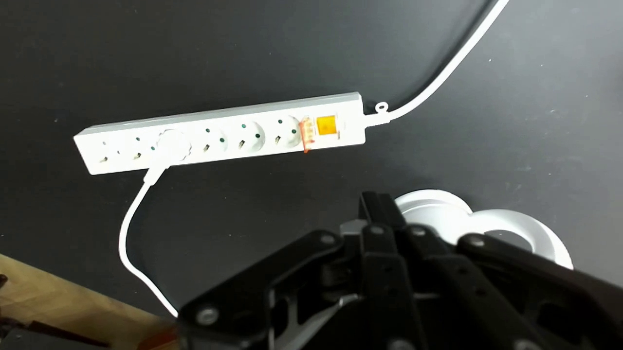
1. distance from the spot at pixel (521, 131) to the spot at pixel (590, 116), in m? Return JSON.
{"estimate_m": 0.074}
2. Where in the image can you see the dark table? Return JSON.
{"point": [292, 194]}
3. Does the gap between the lens and the spot at pixel (439, 42) exceed 0.17m? Return JSON.
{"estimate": true}
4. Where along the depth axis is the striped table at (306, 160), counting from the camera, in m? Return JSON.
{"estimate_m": null}
